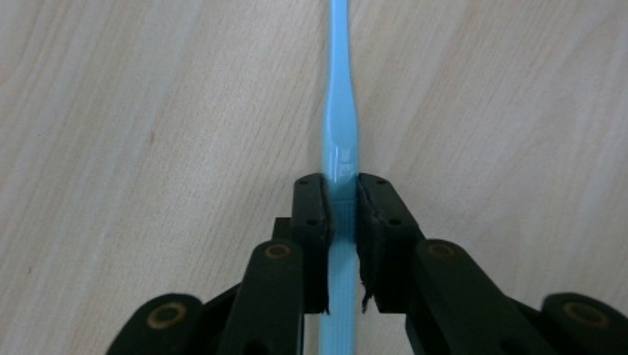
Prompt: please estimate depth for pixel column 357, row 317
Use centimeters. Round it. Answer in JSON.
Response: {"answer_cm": 10}

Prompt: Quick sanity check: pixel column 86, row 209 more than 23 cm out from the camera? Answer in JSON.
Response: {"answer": false}

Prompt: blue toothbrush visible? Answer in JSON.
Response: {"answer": true}

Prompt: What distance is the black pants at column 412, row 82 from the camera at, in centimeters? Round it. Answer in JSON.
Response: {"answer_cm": null}

